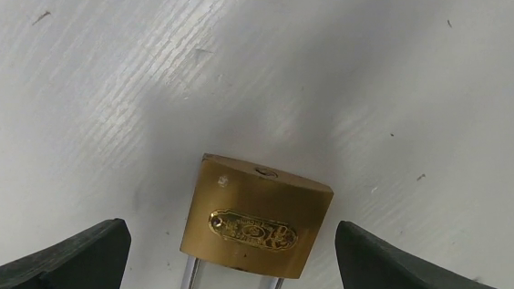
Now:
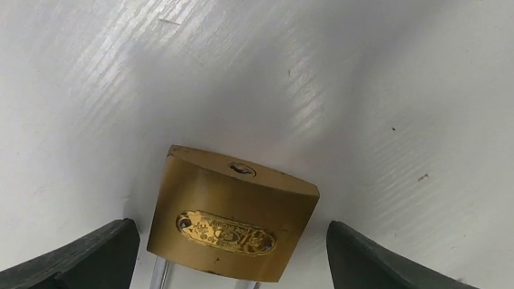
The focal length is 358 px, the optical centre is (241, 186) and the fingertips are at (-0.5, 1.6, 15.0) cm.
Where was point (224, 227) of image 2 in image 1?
[251, 223]
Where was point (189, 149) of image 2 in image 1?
[219, 156]
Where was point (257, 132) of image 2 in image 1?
[276, 141]
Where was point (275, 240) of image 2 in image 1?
[296, 235]
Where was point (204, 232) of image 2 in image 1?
[234, 229]
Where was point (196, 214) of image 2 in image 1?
[226, 212]
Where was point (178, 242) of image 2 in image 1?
[209, 240]
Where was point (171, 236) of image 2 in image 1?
[203, 234]
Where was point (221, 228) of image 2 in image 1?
[249, 224]
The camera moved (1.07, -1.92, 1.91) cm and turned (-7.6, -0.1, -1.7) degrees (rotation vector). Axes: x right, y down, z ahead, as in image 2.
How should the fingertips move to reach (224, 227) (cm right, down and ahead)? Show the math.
In image 1: (251, 223)
Lens distortion: small
Corrected for the turn = (251, 223) rotated by (7.6, 0.1, 1.7) degrees = (251, 176)
Parallax in y = 176 - 227 = -51 px
Pixels from centre = 176 - 186 = -10 px
Depth = (focal length * move down - pixels from centre * move ahead) / parallax = (358 * (-1.92) - (-10) * 1.91) / (-51) = (-687.36 - (-19.1)) / (-51) = -668.26 / (-51) = 13.1 cm
Right of the camera = (x - centre x) * depth / focal length = (224 - 241) * 13.1 / 358 = -0.6 cm
Down from the camera = (y - centre y) * depth / focal length = (227 - 186) * 13.1 / 358 = 1.5 cm
Offset = (right, down, depth) - fingertips = (-0.6, 1.5, 13.1) - (-0.5, 1.6, 15.0) = (-0.1, -0.1, -1.9) cm
Between the fingers? maybe
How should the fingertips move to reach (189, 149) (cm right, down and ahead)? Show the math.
In image 1: (219, 156)
Lens distortion: small
Corrected for the turn = (219, 156) rotated by (7.6, 0.1, 1.7) degrees = (221, 107)
Parallax in y = 107 - 149 = -42 px
Pixels from centre = 107 - 186 = -79 px
Depth = (focal length * move down - pixels from centre * move ahead) / parallax = (358 * (-1.92) - (-79) * 1.91) / (-42) = (-687.36 - (-150.89)) / (-42) = -536.47 / (-42) = 12.8 cm
Right of the camera = (x - centre x) * depth / focal length = (189 - 241) * 12.8 / 358 = -1.9 cm
Down from the camera = (y - centre y) * depth / focal length = (149 - 186) * 12.8 / 358 = -1.3 cm
Offset = (right, down, depth) - fingertips = (-1.9, -1.3, 12.8) - (-0.5, 1.6, 15.0) = (-1.4, -2.9, -2.2) cm
Between the fingers? no
